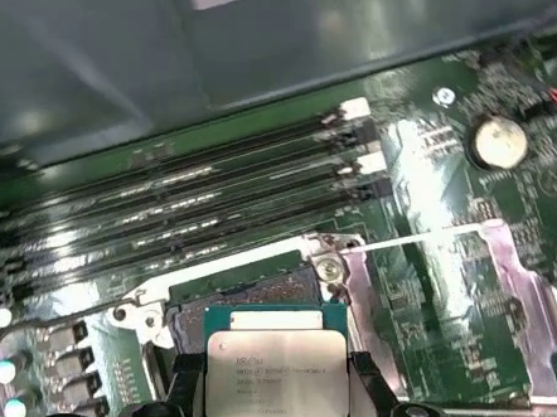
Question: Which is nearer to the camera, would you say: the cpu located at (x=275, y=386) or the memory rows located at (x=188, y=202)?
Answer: That would be the cpu.

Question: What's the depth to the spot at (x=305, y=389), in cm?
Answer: 15.3 centimetres or so.

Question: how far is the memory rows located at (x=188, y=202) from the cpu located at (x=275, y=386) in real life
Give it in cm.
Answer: About 7.6 centimetres, straight-line.

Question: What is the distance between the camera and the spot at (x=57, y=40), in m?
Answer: About 0.090 metres from the camera.

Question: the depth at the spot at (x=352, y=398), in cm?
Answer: The spot at (x=352, y=398) sits about 14.8 centimetres away.

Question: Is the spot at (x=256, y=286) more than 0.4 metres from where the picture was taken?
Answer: nope

